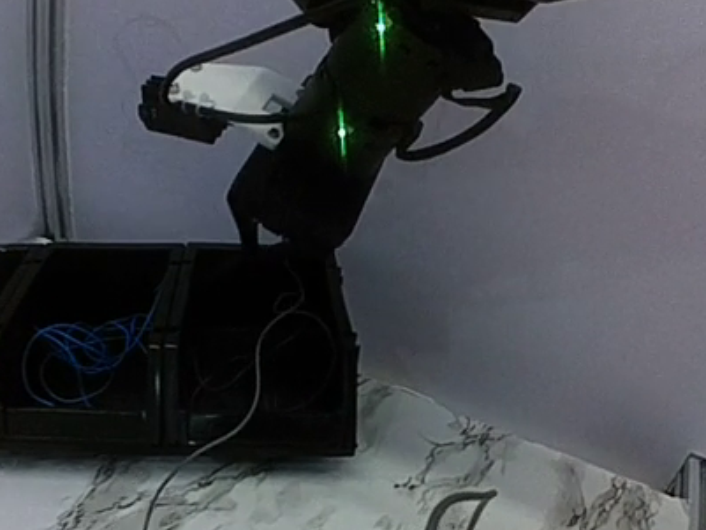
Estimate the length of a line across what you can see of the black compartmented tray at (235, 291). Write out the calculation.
True size ≈ 11.9 cm
Opposite edges: (166, 348), (356, 354)
Size in pixels = √((356 - 166)² + (354 - 348)²) = 190 px
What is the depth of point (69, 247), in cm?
42.1
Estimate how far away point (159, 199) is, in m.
0.57
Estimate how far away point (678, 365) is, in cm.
42.9
